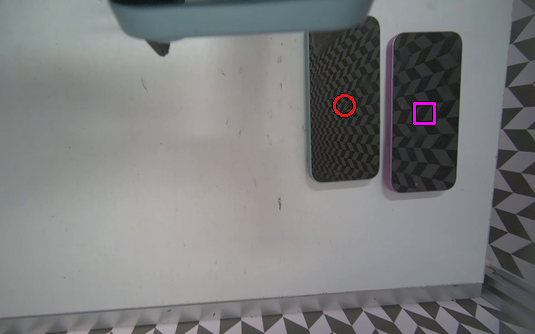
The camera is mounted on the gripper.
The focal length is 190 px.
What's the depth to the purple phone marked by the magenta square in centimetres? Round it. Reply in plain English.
Estimated at 19 cm.
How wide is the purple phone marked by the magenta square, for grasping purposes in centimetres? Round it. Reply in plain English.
I'd estimate 7 cm.
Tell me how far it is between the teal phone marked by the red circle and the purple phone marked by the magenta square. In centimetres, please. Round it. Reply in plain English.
~8 cm
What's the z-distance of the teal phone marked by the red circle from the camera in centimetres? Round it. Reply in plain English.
That's 19 cm.
